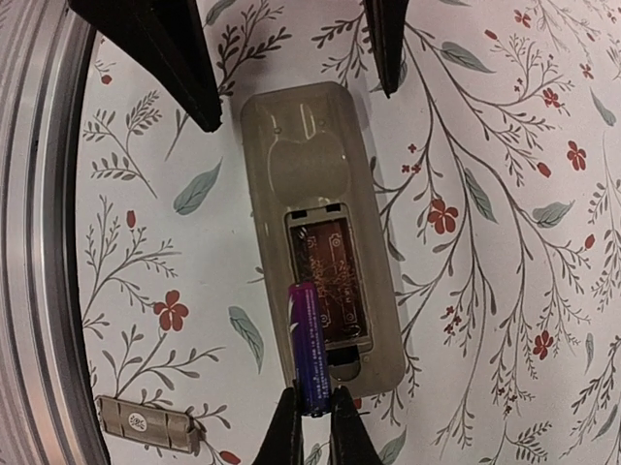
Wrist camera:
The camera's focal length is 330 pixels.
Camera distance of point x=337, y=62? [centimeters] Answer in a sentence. The distance between the lens and point x=337, y=62 is 14.8 centimetres.
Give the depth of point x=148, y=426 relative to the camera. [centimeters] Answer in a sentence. The distance from the camera to point x=148, y=426 is 13.4 centimetres.
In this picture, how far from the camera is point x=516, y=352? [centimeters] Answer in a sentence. The camera is separated from point x=516, y=352 by 13.4 centimetres.
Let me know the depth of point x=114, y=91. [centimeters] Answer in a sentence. The z-distance from the camera to point x=114, y=91 is 15.2 centimetres.
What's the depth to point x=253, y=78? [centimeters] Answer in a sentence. From the viewpoint of this photo, point x=253, y=78 is 14.9 centimetres away.
